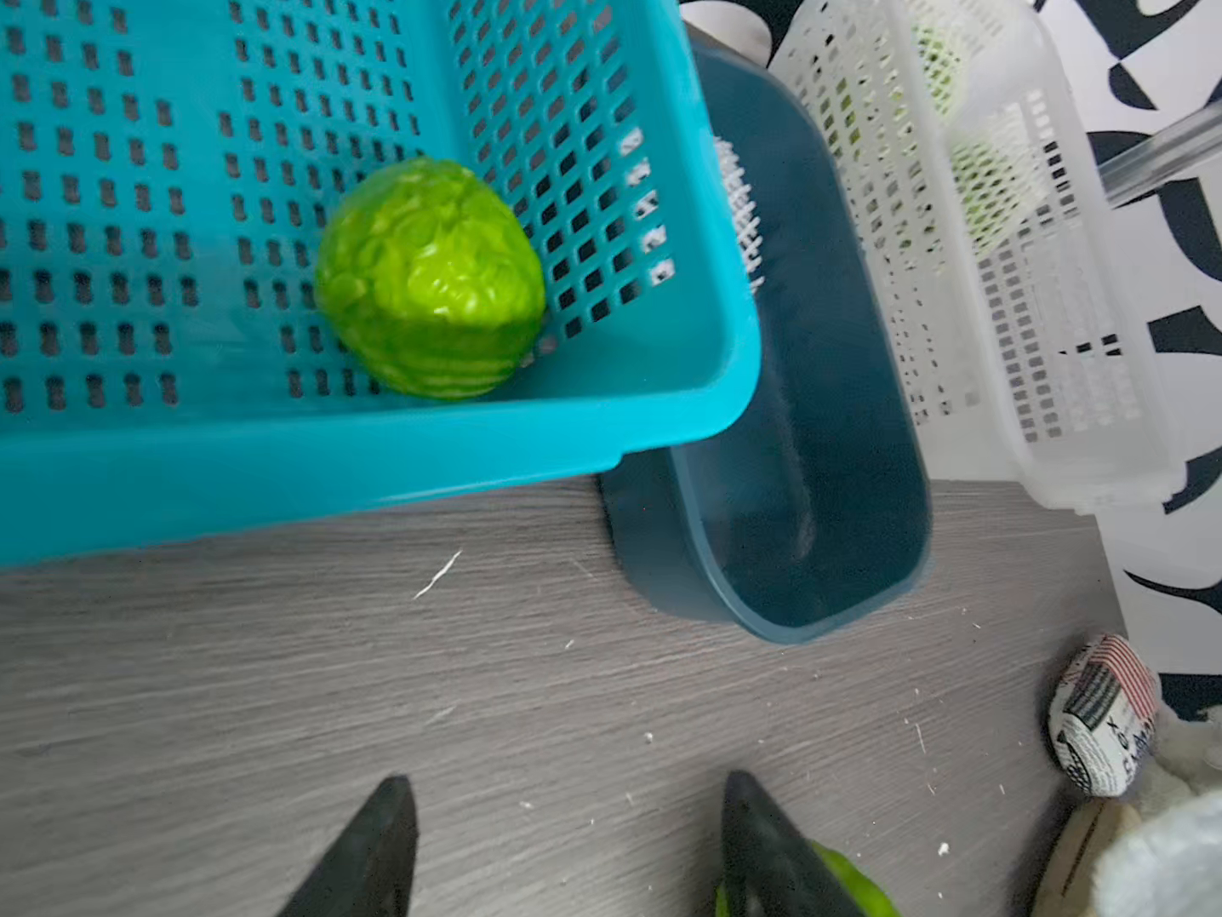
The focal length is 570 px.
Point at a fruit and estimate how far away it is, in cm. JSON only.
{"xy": [426, 260], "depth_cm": 15.9}
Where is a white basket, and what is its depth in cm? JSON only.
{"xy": [1022, 346], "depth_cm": 43.5}
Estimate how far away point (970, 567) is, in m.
0.419
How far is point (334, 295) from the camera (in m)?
0.173
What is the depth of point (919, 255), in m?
0.287
